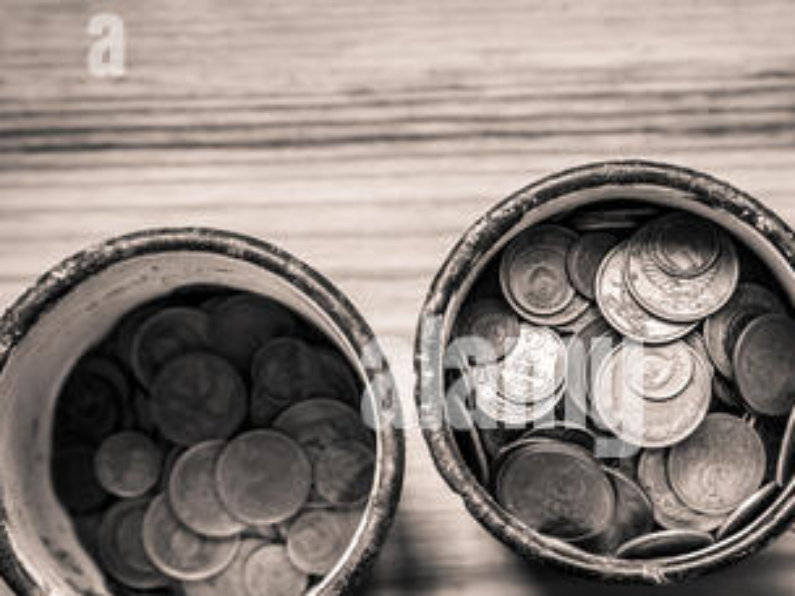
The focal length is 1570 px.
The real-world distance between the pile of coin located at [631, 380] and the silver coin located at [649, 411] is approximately 0.8 cm.
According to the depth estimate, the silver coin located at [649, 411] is 32.5 cm from the camera.
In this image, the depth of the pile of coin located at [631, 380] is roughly 32.5 cm.
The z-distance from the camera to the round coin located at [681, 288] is 32.6 cm.
